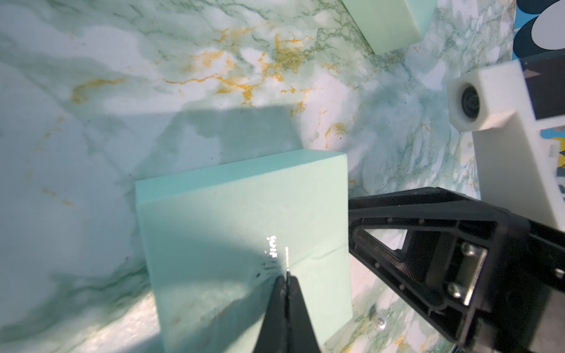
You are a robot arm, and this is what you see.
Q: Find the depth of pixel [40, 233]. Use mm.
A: ~77 mm
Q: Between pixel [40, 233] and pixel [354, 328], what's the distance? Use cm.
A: ~22.0 cm
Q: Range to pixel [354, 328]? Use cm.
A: ~20.0 cm
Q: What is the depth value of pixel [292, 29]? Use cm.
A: ~12.6 cm
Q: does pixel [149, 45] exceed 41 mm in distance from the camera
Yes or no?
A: yes
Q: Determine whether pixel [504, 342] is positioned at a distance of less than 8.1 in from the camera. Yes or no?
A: yes
